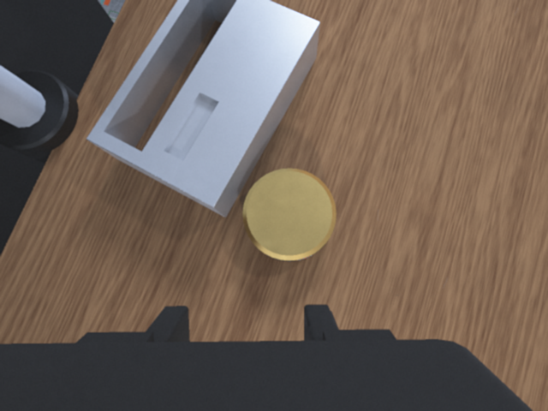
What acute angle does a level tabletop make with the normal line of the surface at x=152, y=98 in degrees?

0 deg

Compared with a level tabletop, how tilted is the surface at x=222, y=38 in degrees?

0 deg

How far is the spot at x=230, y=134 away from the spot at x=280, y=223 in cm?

9 centimeters

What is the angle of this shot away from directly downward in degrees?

11 deg

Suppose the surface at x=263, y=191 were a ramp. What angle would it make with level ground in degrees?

0 deg

